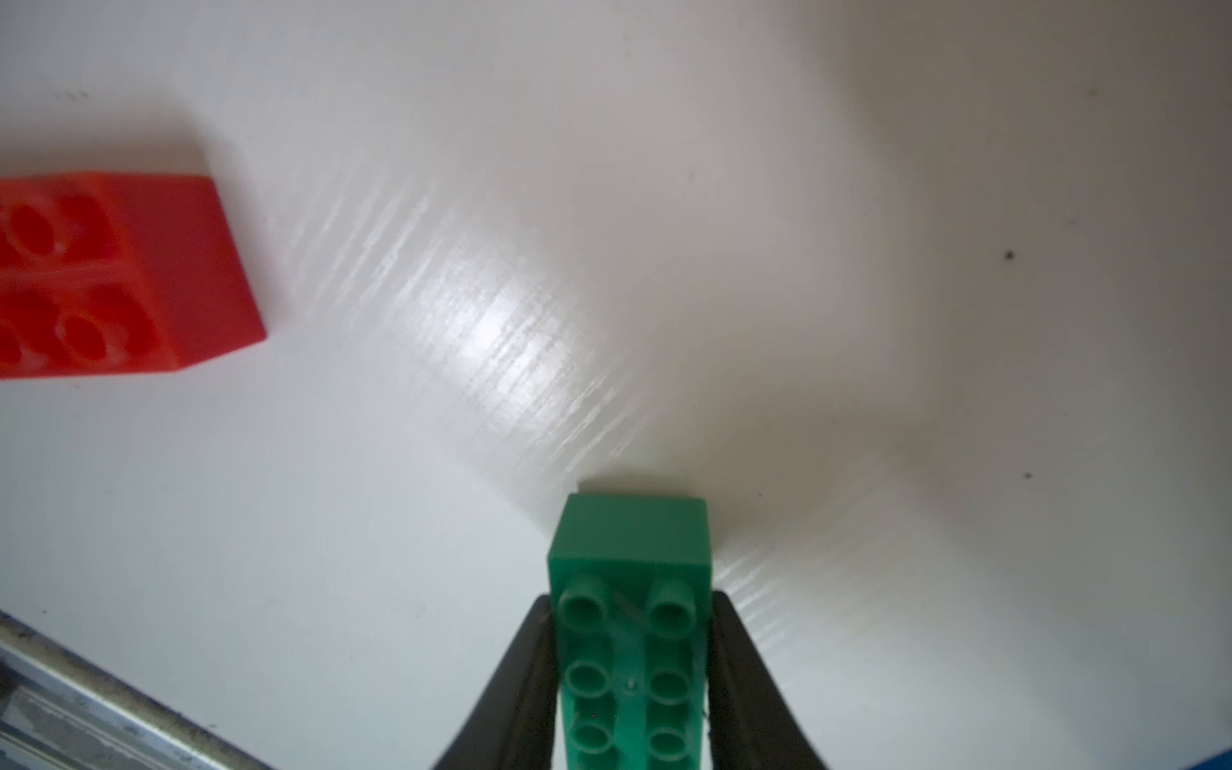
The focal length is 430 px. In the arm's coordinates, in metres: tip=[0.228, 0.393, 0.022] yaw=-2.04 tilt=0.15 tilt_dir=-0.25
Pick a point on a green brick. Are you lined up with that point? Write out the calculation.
Green brick: at (631, 547)
Going straight down, the gripper lands at: (624, 625)
Offset right in the picture ≈ 0.002 m
Offset up in the picture ≈ 0.023 m
Picture right, in the arm's axes = (cos(yaw), sin(yaw)) = (cos(-2.04), sin(-2.04)) = (-0.452, -0.892)
Picture up, in the arm's axes = (-sin(yaw), cos(yaw)) = (0.892, -0.452)
Move = offset right × picture right + offset up × picture up = 0.002 × (-0.452, -0.892) + 0.023 × (0.892, -0.452) = (0.020, -0.012) m
Target = tip + move = (0.228, 0.393) + (0.020, -0.012) = (0.248, 0.381) m
Distance to move = √(0.020² + (-0.012)²) = 0.023 m
Lined up (within 0.02 m)? 0.023 ≥ 0.02, so no
